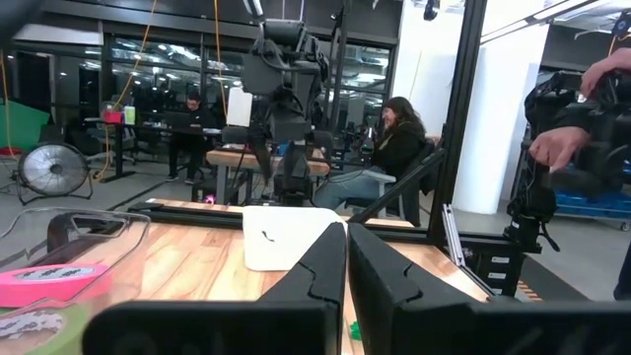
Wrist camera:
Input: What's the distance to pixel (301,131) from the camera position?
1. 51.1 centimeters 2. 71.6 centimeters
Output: 1
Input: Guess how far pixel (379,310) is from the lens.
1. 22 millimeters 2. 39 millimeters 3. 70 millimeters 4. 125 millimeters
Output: 3
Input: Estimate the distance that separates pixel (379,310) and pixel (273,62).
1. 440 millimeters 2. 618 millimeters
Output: 1
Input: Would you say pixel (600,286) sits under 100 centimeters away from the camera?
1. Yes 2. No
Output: 2
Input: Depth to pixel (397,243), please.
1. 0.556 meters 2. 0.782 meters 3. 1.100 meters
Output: 2
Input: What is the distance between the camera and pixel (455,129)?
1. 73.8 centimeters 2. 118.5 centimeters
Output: 1
